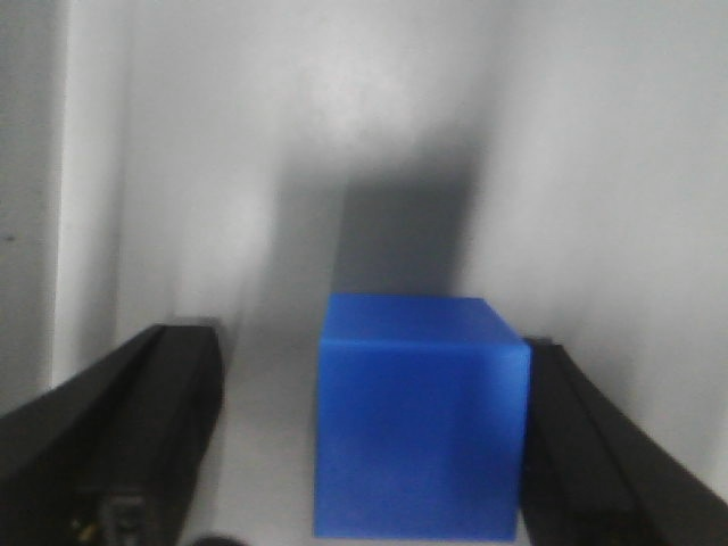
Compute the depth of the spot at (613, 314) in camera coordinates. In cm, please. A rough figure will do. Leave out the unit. 12
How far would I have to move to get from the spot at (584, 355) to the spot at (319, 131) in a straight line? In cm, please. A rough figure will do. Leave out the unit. 8
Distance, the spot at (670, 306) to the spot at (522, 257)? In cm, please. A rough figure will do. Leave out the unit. 3
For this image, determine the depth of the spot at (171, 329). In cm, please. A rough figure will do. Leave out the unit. 12
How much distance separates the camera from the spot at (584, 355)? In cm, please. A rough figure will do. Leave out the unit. 12
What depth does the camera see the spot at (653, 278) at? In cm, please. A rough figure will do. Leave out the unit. 12
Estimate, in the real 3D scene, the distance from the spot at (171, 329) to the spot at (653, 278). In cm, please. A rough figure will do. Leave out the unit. 10
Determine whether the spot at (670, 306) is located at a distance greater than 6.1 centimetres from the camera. yes
